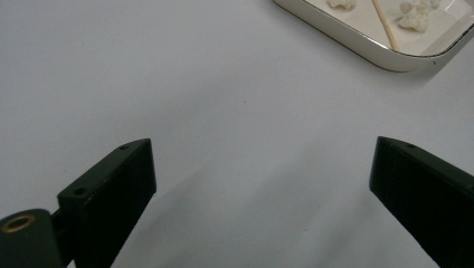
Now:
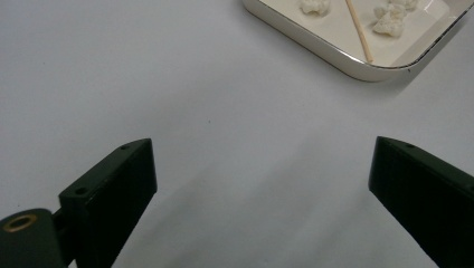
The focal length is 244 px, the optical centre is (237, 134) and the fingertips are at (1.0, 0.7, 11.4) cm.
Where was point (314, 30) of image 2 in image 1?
[341, 22]
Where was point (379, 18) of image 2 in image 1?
[405, 13]
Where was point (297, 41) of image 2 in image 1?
[326, 32]
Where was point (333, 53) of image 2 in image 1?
[360, 40]
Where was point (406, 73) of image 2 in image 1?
[432, 65]
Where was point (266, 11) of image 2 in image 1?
[295, 2]
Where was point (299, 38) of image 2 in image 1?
[328, 28]
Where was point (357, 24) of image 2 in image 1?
[383, 18]
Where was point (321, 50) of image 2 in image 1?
[350, 39]
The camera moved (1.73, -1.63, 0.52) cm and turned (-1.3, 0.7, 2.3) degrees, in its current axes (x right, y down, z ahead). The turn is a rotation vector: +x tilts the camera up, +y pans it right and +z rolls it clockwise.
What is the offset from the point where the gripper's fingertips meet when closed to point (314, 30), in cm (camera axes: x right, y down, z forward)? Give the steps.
In image 1: (341, 22)
Lens distortion: small
Corrected for the turn = (341, 22) rotated by (1.3, -0.7, -2.3) degrees = (334, 12)
Disparity in x = 334 - 314 = 20 px
Pixels from centre = 334 - 237 = 97 px
Depth = (focal length · move right - pixels from centre · move ahead) / disparity = (244 · 1.73 - 97 · 0.52) / 20 = (422.12 - 50.44) / 20 = 371.68 / 20 = 18.6 cm
Right of the camera = (x - centre x) · depth / focal length = (314 - 237) · 18.6 / 244 = 5.9 cm
Down from the camera = (y - centre y) · depth / focal length = (30 - 134) · 18.6 / 244 = -7.9 cm
Offset = (right, down, depth) - fingertips = (5.9, -7.9, 18.6) - (1.0, 0.7, 11.4) = (4.9, -8.6, 7.2) cm
Between the fingers? no
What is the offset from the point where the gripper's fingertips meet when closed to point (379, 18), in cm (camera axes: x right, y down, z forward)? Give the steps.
In image 1: (405, 13)
Lens distortion: small
Corrected for the turn = (405, 13) rotated by (1.3, -0.7, -2.3) degrees = (398, 0)
Disparity in x = 398 - 379 = 19 px
Pixels from centre = 398 - 237 = 161 px
Depth = (focal length · move right - pixels from centre · move ahead) / disparity = (244 · 1.73 - 161 · 0.52) / 19 = (422.12 - 83.72) / 19 = 338.4 / 19 = 17.8 cm
Right of the camera ≈ 10.5 cm
Down from the camera ≈ -8.6 cm
Offset = (right, down, depth) - fingertips = (10.5, -8.6, 17.8) - (1.0, 0.7, 11.4) = (9.5, -9.3, 6.4) cm
Between the fingers? no
